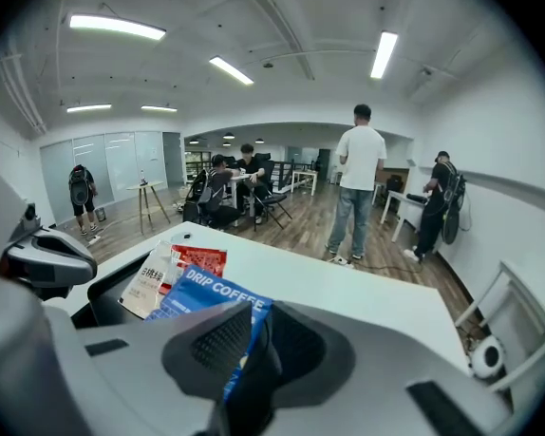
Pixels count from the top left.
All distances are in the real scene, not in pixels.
The direct distance between the spot at pixel x=231, y=211 and the spot at pixel x=325, y=121 works out to 11 feet.
The distance from the camera to the spot at pixel x=287, y=199 comes out to 12 feet.
Measured from the camera, the spot at pixel x=231, y=211 sits behind the spot at pixel x=197, y=265 by 6 feet.
As the crow flies, the spot at pixel x=272, y=112 to the spot at pixel x=204, y=314 is 15 feet.
The distance separating the spot at pixel x=287, y=199 and the spot at pixel x=168, y=159 is roughly 16 feet.
For the spot at pixel x=272, y=112 versus the spot at pixel x=168, y=159, closer to the camera is the spot at pixel x=272, y=112.
